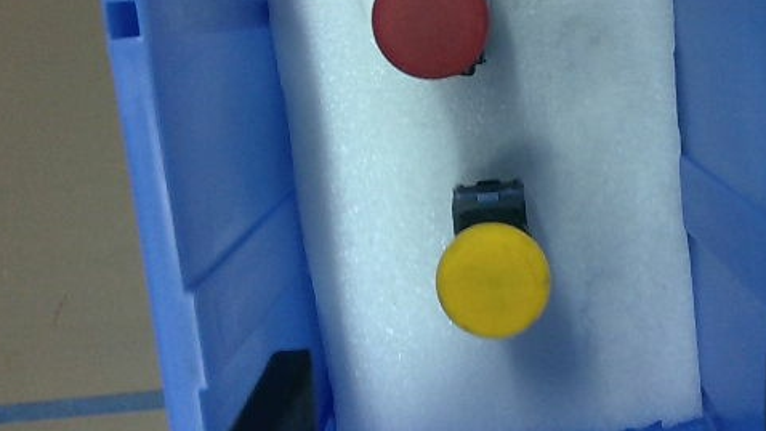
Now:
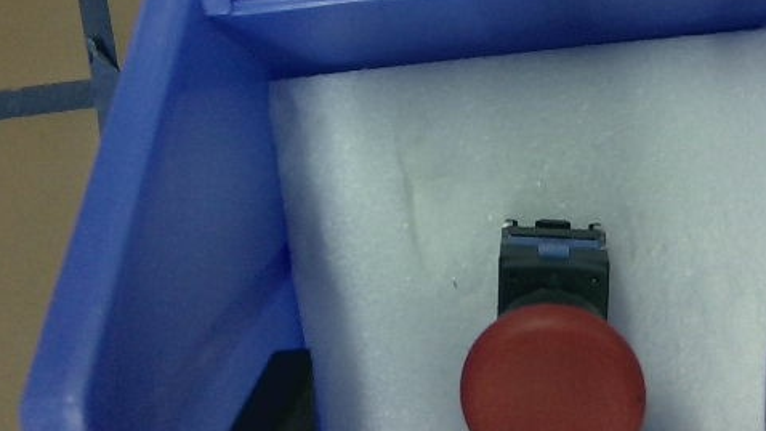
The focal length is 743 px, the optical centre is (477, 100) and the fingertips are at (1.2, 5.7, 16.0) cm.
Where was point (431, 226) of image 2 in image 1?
out of view
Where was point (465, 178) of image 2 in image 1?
out of view
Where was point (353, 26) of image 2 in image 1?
out of view
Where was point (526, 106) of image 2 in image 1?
out of view
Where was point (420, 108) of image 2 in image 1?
out of view
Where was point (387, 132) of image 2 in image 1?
out of view
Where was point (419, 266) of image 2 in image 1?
[362, 13]
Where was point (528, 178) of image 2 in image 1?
out of view
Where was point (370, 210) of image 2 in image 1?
out of view
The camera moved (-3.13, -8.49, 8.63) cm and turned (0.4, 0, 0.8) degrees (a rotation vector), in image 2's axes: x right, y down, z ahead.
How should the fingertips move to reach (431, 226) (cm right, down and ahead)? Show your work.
Same point in image 1: out of view, so can't triangulate
Estimated depth: about 22.7 cm
Right of the camera = (x - centre x) * depth / focal length = (431 - 477) * 22.7 / 743 = -1.4 cm
Down from the camera = (y - centre y) * depth / focal length = (226 - 100) * 22.7 / 743 = 3.8 cm
From the fingertips = (right, down, depth) - fingertips = (-1.4, 3.8, 22.7) - (1.2, 5.7, 16.0) = (-2.6, -1.9, 6.7) cm
Would the fingertips close on that exact spot? no
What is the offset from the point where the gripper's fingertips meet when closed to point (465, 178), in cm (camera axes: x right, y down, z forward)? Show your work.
Same point in image 1: out of view, so can't triangulate
Estimated depth: about 22.6 cm
Right of the camera = (x - centre x) * depth / focal length = (465 - 477) * 22.6 / 743 = -0.4 cm
Down from the camera = (y - centre y) * depth / focal length = (178 - 100) * 22.6 / 743 = 2.4 cm
From the fingertips = (right, down, depth) - fingertips = (-0.4, 2.4, 22.6) - (1.2, 5.7, 16.0) = (-1.6, -3.3, 6.6) cm
Would the fingertips close on that exact spot? no
